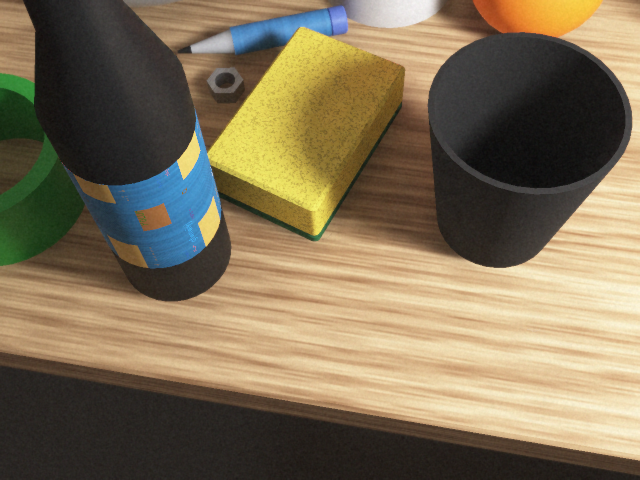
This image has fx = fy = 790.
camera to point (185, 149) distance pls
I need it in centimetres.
32.6

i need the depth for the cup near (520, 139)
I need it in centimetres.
42.5

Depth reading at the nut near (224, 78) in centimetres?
48.5

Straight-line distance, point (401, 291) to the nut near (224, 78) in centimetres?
17.5

